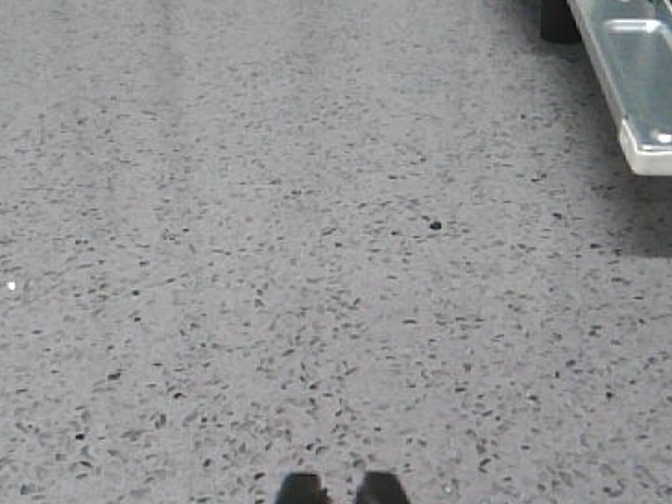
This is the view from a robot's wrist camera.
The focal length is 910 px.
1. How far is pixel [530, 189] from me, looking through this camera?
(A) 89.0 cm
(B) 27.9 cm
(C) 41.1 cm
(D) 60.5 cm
(B) 27.9 cm
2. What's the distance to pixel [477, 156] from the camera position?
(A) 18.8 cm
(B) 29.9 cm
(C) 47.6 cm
(B) 29.9 cm
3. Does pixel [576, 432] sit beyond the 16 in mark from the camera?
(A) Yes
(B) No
(B) No
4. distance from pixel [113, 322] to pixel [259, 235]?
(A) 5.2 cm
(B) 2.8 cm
(A) 5.2 cm
